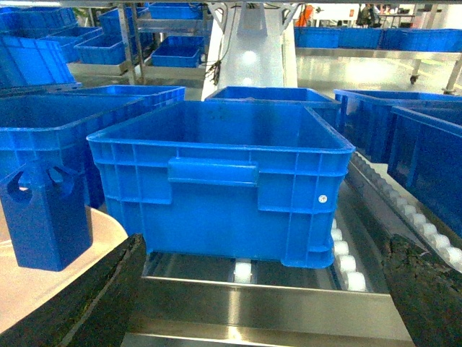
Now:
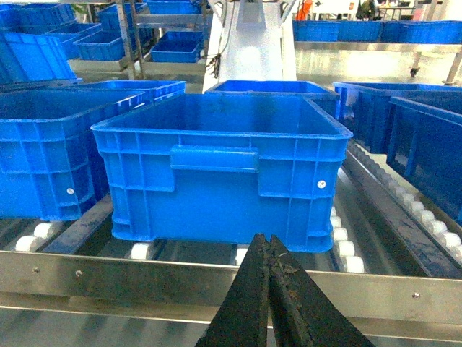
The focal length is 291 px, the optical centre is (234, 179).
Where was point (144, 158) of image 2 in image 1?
[141, 170]
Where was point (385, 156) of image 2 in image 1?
[386, 165]
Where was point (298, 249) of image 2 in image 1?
[298, 264]
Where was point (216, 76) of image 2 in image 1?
[215, 83]
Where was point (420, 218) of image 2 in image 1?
[422, 231]
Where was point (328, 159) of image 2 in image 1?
[329, 173]
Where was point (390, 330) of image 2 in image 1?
out of view
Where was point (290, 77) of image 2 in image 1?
[291, 84]
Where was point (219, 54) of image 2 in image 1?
[219, 61]
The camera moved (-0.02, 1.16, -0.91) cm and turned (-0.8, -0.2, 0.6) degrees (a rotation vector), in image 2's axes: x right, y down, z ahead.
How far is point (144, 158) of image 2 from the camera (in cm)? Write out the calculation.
Match in image 1: (141, 170)
Lens distortion: small
Without the rotation = (141, 170) rotated by (0.8, 0.2, -0.6) degrees = (142, 167)
Parallax in y = 167 - 158 = 9 px, too small to triangulate
Depth by eye ~ 36.0 cm
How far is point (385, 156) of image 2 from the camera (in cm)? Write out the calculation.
Match in image 1: (386, 165)
Lens distortion: small
Without the rotation = (386, 165) rotated by (0.8, 0.2, -0.6) degrees = (387, 159)
Parallax in y = 159 - 156 = 3 px, too small to triangulate
Depth by eye ~ 82.5 cm
